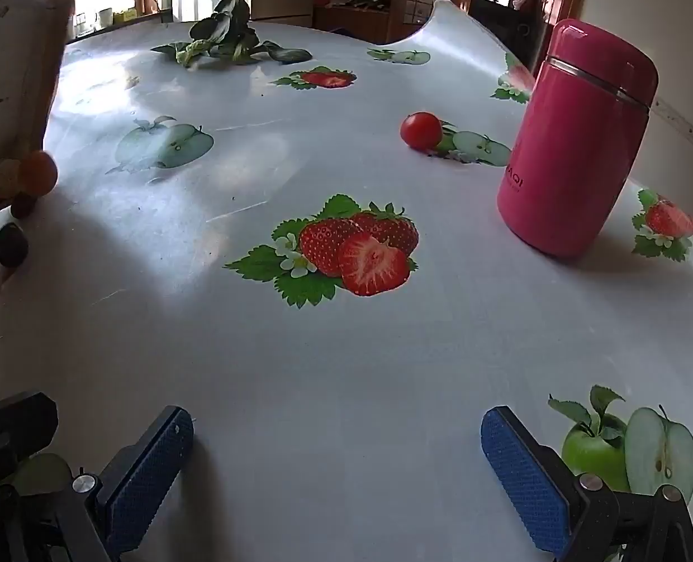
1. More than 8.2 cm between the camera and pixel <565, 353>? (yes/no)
yes
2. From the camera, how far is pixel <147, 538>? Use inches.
The depth is 2.9 in.
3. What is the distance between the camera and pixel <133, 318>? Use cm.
Close to 13.2 cm.
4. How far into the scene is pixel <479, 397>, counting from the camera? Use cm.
It's about 11.7 cm away.
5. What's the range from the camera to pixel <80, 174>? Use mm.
Maybe 211 mm.
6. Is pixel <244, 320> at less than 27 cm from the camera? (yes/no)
yes
